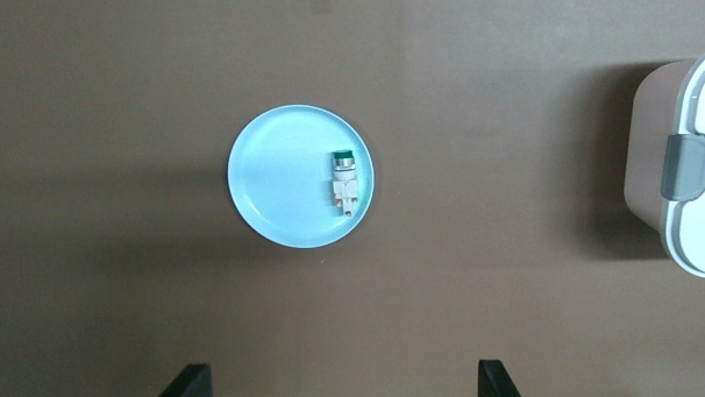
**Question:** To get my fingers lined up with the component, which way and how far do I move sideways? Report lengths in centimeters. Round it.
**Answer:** 3 left

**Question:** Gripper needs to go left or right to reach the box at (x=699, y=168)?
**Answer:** right

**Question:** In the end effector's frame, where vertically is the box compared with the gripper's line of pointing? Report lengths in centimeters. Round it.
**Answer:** 7 up

